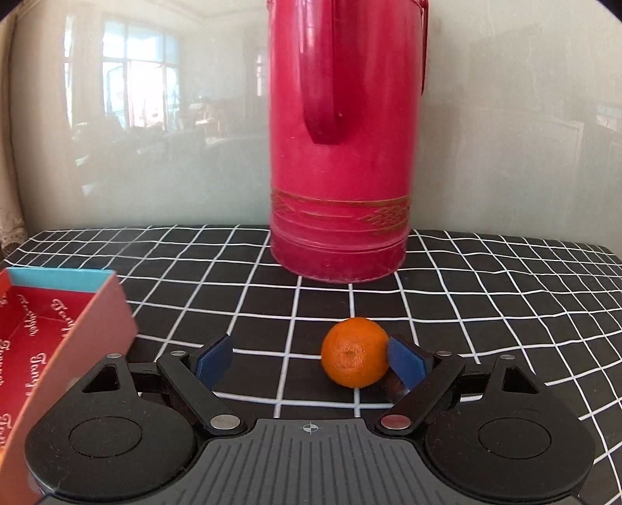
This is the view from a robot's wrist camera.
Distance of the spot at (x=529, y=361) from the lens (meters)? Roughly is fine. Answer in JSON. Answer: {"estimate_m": 0.17}
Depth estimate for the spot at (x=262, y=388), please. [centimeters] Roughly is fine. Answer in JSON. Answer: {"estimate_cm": 16}
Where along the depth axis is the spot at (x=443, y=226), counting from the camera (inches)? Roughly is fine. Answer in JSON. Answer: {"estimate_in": 15}
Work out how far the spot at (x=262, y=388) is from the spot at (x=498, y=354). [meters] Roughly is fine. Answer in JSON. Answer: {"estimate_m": 0.17}
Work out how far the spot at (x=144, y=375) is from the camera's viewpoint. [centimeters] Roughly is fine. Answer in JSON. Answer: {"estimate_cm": 8}
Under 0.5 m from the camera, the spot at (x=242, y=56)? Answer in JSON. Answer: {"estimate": true}
